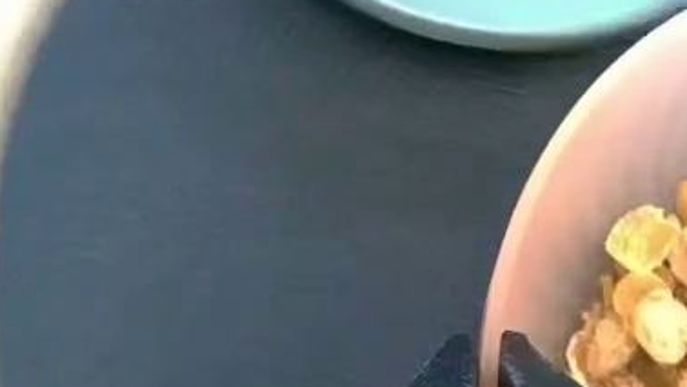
Prompt: i need the depth for the point at (587, 331)
(Unit: centimeters)
Response: approx. 12.3 cm

Prompt: Depth to the point at (617, 342), please. (Unit: centimeters)
Response: approx. 11.8 cm

Prompt: So how much further back is the point at (104, 89) than the point at (188, 335), then in centimeters?
Response: approx. 2.7 cm

Prompt: how far the point at (188, 335) from the point at (587, 331)
(Unit: centimeters)
Response: approx. 10.6 cm

Prompt: What's the z-distance of the point at (675, 182) from the camera in centimeters?
Response: approx. 12.9 cm

Prompt: Report the depth value at the point at (649, 42). (Unit: centimeters)
Response: approx. 10.6 cm

Prompt: Camera distance of the point at (469, 93) in centimeters?
Response: approx. 18.7 cm

